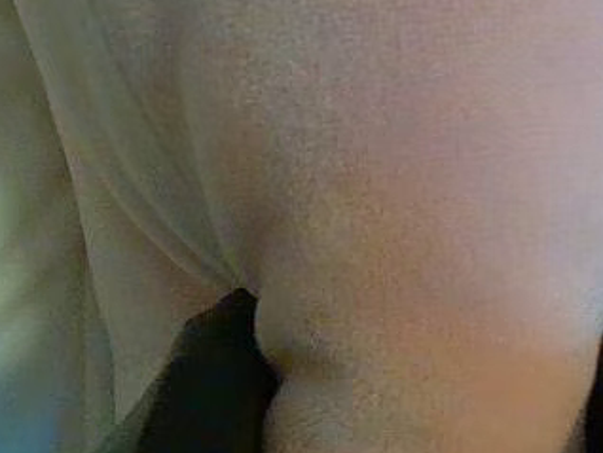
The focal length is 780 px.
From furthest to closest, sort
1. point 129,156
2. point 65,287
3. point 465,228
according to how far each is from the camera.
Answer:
1. point 65,287
2. point 129,156
3. point 465,228

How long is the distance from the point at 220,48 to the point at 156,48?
0.034 ft

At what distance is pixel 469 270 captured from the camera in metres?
0.063

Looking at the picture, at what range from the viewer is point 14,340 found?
0.415 feet

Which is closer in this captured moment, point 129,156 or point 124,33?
point 124,33

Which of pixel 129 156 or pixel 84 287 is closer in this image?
pixel 129 156

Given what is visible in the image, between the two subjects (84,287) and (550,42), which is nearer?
(550,42)

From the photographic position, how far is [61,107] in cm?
11.6

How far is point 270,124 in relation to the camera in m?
0.066

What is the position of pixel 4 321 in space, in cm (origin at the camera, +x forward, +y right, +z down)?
(12.3, -4.6, 1.5)

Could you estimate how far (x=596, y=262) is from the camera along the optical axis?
6.8 centimetres

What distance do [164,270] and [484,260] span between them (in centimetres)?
6.5

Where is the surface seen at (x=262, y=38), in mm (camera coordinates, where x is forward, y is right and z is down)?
(65, -3, -15)

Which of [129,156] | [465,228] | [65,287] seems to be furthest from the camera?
[65,287]

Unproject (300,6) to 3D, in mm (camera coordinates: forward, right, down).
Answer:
(63, 0, -18)

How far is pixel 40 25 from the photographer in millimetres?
110

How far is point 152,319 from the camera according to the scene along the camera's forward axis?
0.396ft

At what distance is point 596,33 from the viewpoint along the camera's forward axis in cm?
6.4

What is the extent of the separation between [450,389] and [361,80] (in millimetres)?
27

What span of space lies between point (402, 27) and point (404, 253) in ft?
0.059

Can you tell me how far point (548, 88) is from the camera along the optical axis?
0.063 m

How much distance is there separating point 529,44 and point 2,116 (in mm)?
87
